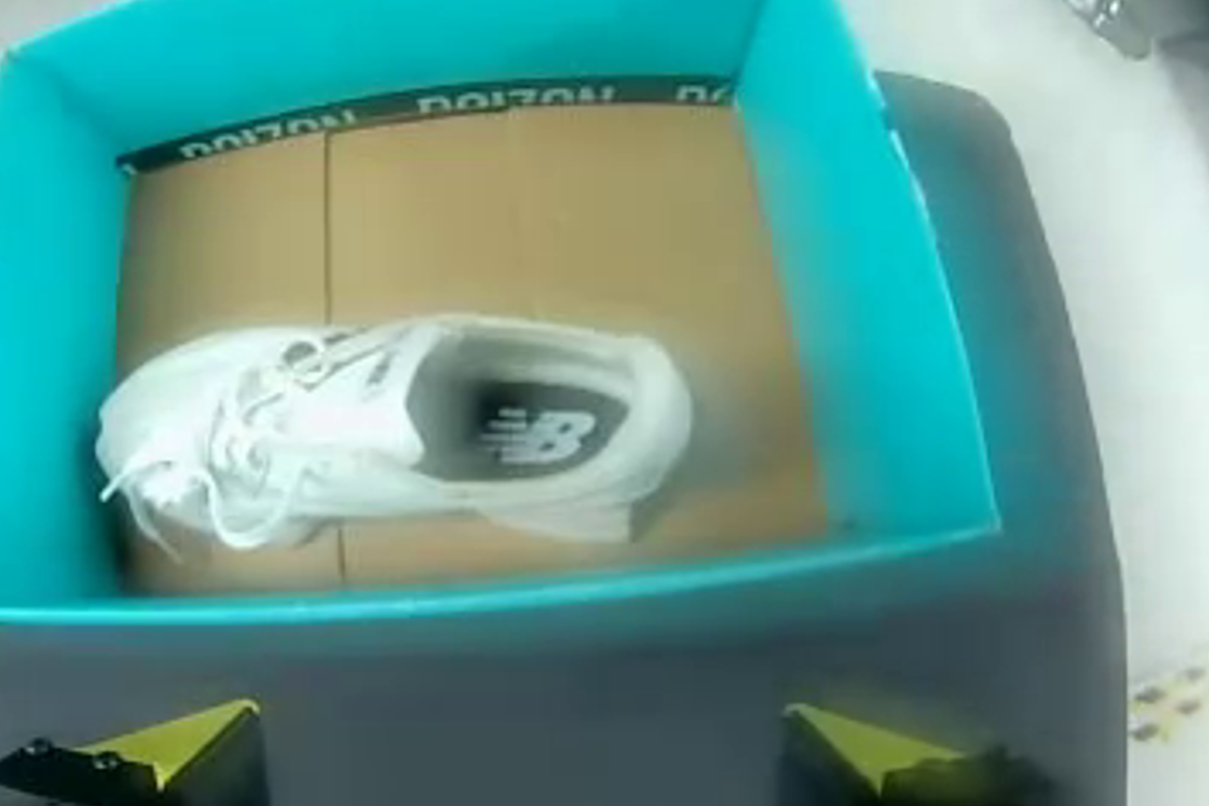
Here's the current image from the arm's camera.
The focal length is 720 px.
[request] Give me the range from the camera to the teal shoebox at <466, 18>.
[A] 32 cm
[B] 15 cm
[reply] A
[request] Quick check: width of the shoe at <254, 438>?
[A] 7 cm
[B] 3 cm
[reply] A
[request] Work out how far the shoe at <254, 438> is from the camera's viewpoint.
[A] 114 cm
[B] 28 cm
[C] 56 cm
[D] 230 cm
[reply] B
